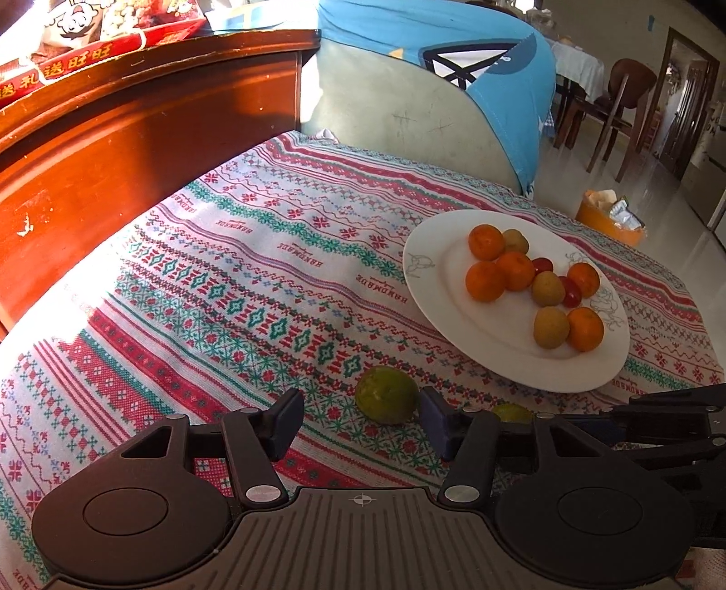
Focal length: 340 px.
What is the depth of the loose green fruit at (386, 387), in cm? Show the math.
Real size ≈ 2.9 cm
Edge pixels: (382, 424), (389, 367)
Size in the image = √((389 − 382)² + (424 − 367)²) = 57 px
Distance = focal length × real size / size in the image = 340 × 2.9 / 57 = 17.3 cm
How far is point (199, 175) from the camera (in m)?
0.305
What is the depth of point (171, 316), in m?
0.199
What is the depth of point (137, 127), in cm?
20.8
